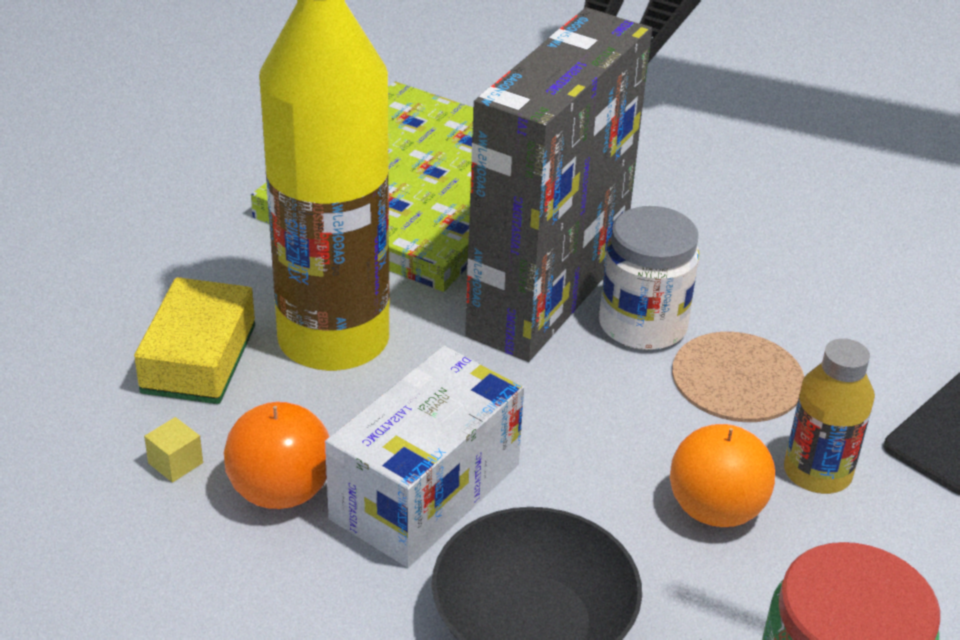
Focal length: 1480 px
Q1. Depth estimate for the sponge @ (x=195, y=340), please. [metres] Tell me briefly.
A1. Estimated at 1.090 metres.

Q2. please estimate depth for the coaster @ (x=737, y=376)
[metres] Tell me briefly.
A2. Roughly 1.132 metres.

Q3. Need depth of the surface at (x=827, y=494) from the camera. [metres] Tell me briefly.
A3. About 1.044 metres from the camera.

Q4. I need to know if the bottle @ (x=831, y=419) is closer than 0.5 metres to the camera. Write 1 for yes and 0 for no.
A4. 0

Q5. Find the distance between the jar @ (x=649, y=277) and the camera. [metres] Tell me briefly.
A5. 1.108 metres or so.

